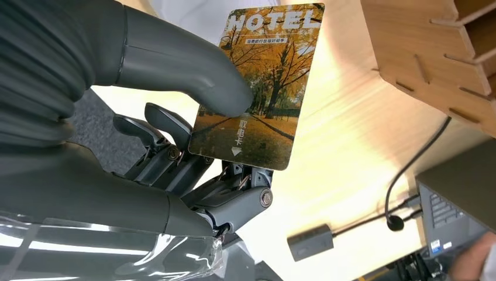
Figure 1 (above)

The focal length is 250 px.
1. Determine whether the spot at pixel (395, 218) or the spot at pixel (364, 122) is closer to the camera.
The spot at pixel (364, 122).
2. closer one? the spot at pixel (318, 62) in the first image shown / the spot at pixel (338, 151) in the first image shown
The spot at pixel (318, 62) in the first image shown.
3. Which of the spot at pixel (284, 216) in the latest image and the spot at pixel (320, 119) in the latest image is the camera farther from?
The spot at pixel (284, 216) in the latest image.
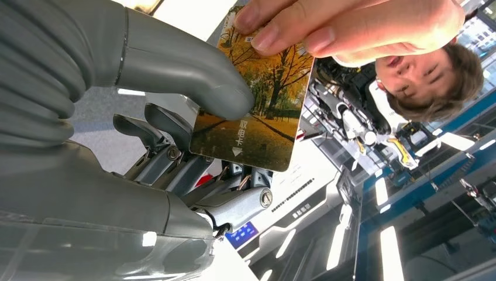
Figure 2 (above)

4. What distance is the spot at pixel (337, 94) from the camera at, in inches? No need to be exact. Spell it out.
Sixty-eight inches.
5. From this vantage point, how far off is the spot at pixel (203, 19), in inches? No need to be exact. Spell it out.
Nineteen inches.
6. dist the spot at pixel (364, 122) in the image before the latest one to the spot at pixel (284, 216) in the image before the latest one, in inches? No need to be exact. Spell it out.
Seven inches.
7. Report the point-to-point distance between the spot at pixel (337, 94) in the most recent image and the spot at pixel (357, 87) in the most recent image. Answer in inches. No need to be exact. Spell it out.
Five inches.
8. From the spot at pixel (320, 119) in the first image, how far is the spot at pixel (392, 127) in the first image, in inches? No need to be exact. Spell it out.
Four inches.
